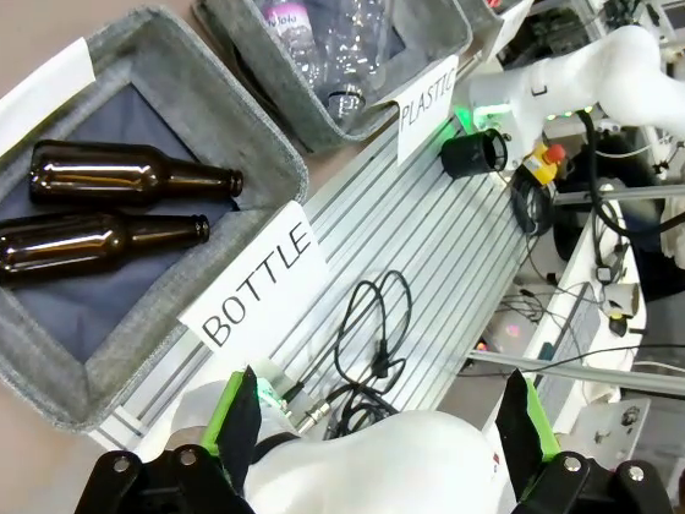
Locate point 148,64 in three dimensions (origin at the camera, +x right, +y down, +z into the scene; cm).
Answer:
(-18.2, -18.3, 36.5)

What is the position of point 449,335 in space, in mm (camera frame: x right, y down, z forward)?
(208, 152, 835)

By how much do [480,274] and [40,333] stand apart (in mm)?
793

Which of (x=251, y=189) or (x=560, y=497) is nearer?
(x=560, y=497)

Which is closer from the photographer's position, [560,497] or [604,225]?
[560,497]

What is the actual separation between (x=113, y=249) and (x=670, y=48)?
7.978 feet

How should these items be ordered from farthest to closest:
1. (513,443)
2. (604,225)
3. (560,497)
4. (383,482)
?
(604,225) > (383,482) > (513,443) > (560,497)

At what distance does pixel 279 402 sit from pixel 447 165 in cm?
53.5

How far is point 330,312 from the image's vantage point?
0.675 m

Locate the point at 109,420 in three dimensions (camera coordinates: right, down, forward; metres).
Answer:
(-0.286, 0.196, 0.466)

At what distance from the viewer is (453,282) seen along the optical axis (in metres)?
0.843

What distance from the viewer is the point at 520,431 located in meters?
0.114

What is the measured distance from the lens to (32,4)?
1.005 ft

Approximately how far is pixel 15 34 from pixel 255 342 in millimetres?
378

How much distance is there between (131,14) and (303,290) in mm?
283

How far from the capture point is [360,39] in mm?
494

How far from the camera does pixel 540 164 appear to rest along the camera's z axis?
0.908 meters

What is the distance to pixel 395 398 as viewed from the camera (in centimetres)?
74.8

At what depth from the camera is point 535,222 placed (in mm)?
988

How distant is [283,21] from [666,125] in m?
0.590

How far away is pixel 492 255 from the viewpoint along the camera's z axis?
36.09 inches

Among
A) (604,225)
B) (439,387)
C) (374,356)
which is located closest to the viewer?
(374,356)

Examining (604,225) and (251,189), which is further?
(604,225)
